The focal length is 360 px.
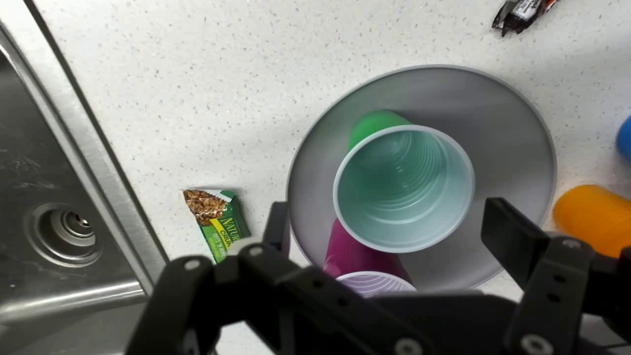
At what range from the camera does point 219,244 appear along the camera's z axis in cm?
37.9

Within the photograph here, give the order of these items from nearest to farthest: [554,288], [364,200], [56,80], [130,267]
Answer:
[554,288] < [364,200] < [56,80] < [130,267]

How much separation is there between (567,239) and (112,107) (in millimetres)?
361

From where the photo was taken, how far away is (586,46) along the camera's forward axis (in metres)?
0.310

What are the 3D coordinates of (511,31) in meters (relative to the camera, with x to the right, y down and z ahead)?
(0.164, -0.124, 0.306)

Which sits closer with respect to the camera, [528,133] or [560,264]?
[560,264]

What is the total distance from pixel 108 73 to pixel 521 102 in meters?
0.375

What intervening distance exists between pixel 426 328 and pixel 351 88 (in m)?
0.268

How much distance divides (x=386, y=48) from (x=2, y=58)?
33.8 centimetres

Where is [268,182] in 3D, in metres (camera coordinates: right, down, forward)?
(-0.051, 0.005, 0.369)

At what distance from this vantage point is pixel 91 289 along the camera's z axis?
0.556 meters

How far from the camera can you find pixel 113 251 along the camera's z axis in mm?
534

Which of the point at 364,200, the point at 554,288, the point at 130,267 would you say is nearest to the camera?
the point at 554,288

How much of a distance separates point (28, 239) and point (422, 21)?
1.980 feet

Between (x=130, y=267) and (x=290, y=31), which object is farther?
(x=130, y=267)

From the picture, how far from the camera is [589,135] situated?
13.50 inches

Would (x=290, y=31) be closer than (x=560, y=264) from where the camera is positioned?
No

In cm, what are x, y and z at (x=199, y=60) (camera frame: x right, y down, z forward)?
(-10.4, -10.3, 31.9)

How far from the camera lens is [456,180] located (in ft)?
0.812

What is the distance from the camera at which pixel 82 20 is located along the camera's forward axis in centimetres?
30.6

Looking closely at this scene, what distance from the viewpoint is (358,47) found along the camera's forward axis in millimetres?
312

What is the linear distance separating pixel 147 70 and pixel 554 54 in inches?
14.07

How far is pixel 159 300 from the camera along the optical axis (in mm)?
94
